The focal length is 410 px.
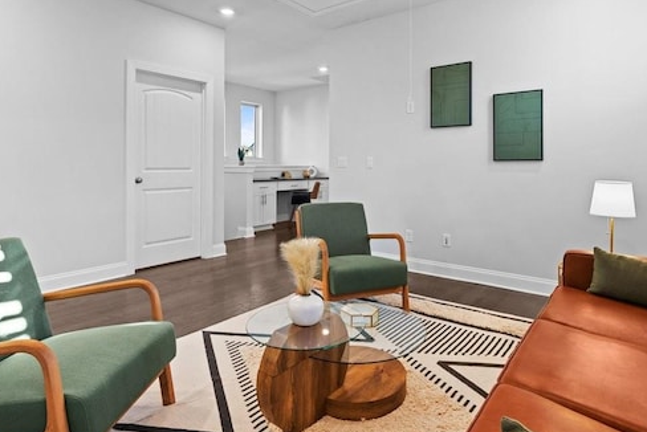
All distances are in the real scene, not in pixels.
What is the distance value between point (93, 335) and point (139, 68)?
11.3ft

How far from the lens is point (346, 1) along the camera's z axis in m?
3.98

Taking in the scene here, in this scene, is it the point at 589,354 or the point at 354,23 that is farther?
the point at 354,23

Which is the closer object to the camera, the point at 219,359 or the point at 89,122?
the point at 219,359

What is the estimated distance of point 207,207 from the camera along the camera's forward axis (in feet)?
16.5

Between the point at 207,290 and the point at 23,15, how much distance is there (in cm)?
281

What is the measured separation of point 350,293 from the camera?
9.21ft

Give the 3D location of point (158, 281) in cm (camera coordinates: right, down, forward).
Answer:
(-158, 62, 409)

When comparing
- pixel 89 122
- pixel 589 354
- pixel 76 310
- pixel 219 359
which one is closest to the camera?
pixel 589 354

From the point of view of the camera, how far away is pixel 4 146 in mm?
3487

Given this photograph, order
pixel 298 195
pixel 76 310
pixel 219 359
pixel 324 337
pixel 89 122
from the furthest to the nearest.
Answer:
1. pixel 298 195
2. pixel 89 122
3. pixel 76 310
4. pixel 219 359
5. pixel 324 337

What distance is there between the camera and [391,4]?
13.3 feet

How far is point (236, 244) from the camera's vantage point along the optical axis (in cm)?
609

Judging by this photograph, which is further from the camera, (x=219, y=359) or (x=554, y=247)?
(x=554, y=247)

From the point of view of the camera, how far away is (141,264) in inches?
179

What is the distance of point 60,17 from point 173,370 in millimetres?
3351

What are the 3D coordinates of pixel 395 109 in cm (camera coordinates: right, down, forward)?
(78, -115, 436)

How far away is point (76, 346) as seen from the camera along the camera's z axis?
158 cm

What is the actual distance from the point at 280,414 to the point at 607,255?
181 centimetres

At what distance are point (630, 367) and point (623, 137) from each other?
245cm

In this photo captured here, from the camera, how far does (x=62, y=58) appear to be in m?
3.75

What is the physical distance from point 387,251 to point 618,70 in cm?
265

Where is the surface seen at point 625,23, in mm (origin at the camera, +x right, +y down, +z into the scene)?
(2329, -1488, 3017)
